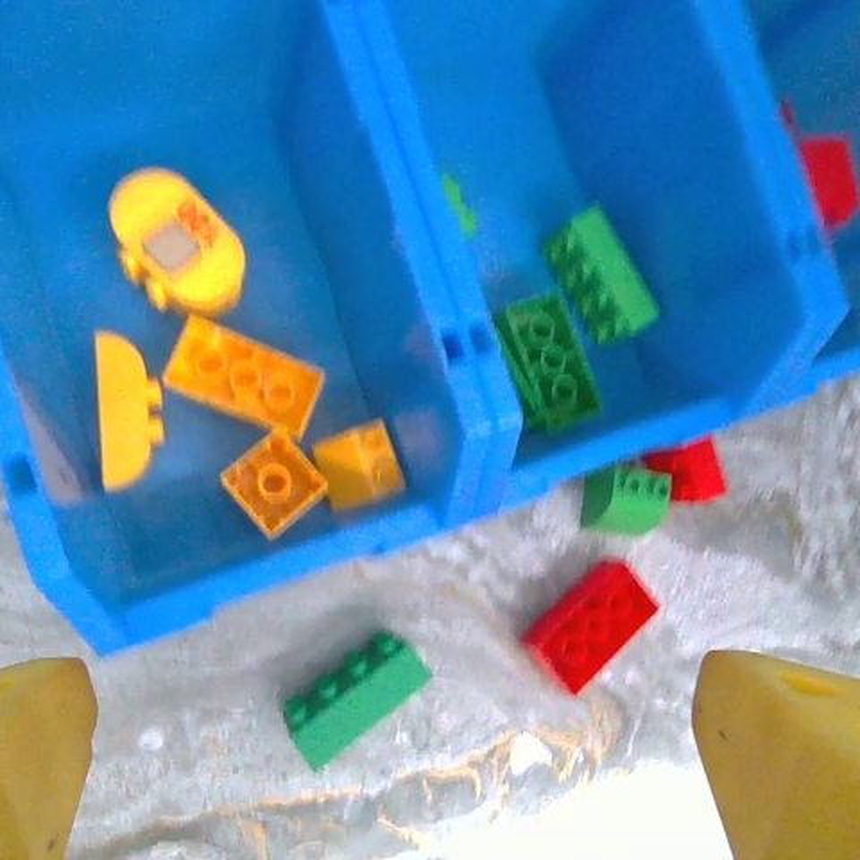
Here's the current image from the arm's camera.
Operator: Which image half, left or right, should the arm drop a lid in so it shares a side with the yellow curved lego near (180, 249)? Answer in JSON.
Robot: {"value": "left"}
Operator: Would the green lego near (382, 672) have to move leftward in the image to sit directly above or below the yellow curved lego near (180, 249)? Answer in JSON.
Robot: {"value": "yes"}
